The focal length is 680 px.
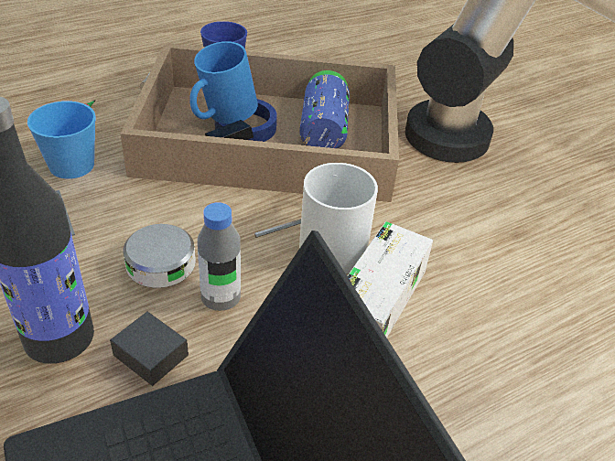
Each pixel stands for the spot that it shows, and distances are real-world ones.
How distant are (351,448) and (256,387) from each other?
0.472 ft

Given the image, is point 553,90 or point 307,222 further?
point 553,90

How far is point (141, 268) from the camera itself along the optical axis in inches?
31.65

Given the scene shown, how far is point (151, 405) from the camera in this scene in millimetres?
694

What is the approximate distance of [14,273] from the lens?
64.2 centimetres

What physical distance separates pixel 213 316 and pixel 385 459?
32.8cm

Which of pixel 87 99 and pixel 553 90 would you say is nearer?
pixel 87 99

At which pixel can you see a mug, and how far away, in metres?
[339, 222], 0.798 metres

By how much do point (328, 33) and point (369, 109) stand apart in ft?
0.91

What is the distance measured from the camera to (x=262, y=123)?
1093 mm

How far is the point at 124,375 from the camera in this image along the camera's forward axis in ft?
2.40

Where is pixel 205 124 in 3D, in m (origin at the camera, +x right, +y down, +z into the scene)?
(-0.162, -0.167, 1.079)

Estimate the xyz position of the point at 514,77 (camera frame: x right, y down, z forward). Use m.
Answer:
(0.386, -0.286, 1.259)

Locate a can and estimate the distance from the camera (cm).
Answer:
(159, 255), 81.8 cm

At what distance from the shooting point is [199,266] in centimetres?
77.3

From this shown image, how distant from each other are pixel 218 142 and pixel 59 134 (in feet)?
0.80

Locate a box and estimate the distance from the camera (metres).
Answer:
(149,348), 0.725 metres

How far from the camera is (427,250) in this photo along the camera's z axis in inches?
32.41

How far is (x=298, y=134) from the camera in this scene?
3.526 feet
